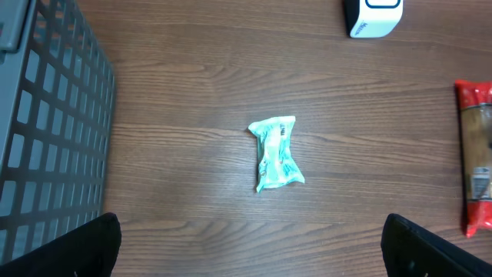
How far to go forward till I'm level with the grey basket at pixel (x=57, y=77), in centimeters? Close to 17.6 cm.
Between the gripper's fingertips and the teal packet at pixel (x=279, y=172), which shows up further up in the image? In the image, the teal packet at pixel (x=279, y=172) appears further up.
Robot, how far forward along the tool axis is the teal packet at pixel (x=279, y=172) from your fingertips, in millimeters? Close to 285 mm.
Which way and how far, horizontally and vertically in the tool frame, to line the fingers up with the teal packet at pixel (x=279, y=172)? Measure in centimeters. Move the gripper 5.3 cm right and 16.6 cm down.
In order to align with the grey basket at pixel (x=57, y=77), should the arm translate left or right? Left for the grey basket at pixel (x=57, y=77).
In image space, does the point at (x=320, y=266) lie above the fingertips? No.
